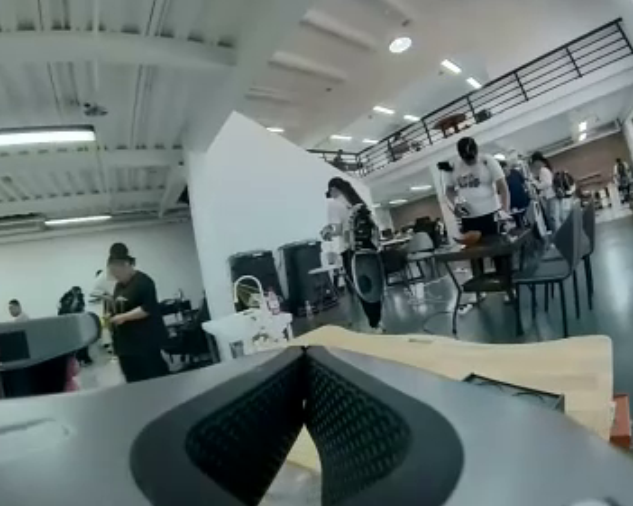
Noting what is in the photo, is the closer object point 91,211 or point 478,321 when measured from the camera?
point 478,321

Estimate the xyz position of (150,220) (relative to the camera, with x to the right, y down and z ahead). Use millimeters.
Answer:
(-3316, -584, 4926)

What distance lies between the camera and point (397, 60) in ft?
18.986

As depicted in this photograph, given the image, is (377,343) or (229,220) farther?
(229,220)

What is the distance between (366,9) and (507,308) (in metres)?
6.411

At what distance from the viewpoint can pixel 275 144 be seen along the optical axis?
441.5 centimetres

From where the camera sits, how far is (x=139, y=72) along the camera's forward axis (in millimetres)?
1648

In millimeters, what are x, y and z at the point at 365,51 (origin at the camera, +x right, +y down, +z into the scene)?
(1344, -5393, 6095)

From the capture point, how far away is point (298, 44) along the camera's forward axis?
5423 millimetres

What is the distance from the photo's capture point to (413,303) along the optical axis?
3253 millimetres

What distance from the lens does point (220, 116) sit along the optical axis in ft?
7.500

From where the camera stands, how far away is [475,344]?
2.941 ft

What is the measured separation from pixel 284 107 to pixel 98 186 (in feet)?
20.048

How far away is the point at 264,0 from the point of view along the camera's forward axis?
1.272m

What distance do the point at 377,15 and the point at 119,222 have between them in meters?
7.180

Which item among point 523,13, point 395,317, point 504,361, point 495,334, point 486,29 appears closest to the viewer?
point 504,361

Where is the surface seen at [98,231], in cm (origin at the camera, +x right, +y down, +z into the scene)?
(-411.9, -30.3, 433.5)

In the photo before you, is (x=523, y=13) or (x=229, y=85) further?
(x=523, y=13)

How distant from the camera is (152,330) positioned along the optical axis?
2142mm

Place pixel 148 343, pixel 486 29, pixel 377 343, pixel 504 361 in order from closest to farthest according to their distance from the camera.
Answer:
1. pixel 504 361
2. pixel 377 343
3. pixel 148 343
4. pixel 486 29

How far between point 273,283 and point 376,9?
6.208 meters

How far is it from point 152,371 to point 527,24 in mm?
8082

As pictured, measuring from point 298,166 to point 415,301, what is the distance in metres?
2.992
